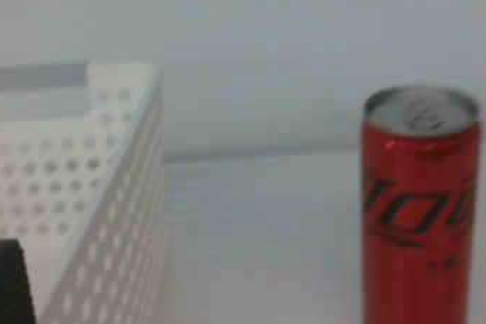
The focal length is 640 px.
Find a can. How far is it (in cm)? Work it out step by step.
Position in the image: (416, 226)
Edges: (362, 228), (473, 228)
Size in pixels = 473 - 362 = 111 px
Physical size ≈ 5.3 cm
Distance = focal length × physical size / size in pixels = 640 × 5.3 / 111 = 30.6 cm
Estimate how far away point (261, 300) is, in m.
0.424
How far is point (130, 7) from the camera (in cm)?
56.3
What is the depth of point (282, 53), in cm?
58.5
